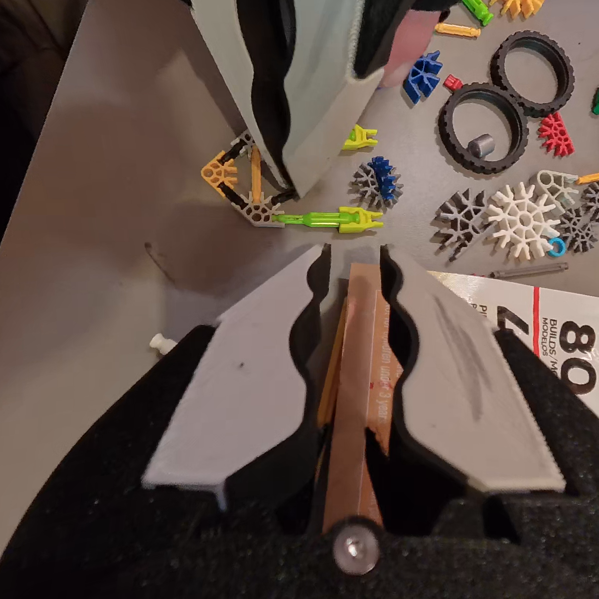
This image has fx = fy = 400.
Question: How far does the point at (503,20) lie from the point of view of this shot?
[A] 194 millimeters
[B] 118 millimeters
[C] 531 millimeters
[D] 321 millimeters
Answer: A

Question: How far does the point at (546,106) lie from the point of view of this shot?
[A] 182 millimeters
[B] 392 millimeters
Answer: A

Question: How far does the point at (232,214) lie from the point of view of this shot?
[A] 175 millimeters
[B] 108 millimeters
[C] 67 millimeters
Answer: A

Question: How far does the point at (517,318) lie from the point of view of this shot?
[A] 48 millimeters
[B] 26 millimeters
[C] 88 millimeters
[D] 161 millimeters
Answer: D

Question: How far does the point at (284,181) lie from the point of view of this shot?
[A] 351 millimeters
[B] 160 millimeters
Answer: B

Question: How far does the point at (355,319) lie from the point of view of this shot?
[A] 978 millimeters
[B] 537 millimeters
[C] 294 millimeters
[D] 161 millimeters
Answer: D

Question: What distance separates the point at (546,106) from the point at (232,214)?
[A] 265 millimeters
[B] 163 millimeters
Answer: B

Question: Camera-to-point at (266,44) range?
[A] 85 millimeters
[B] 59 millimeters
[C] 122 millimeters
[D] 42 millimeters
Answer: C

